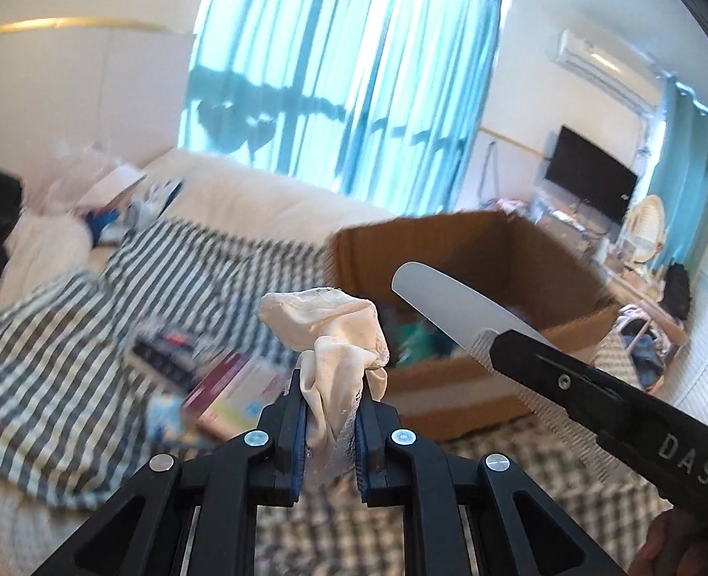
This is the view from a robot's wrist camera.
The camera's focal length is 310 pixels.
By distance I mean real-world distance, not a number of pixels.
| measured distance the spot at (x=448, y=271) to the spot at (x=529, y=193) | 194.0 cm |
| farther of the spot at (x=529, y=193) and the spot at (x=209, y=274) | the spot at (x=529, y=193) |
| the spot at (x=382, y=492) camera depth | 6.3 cm |
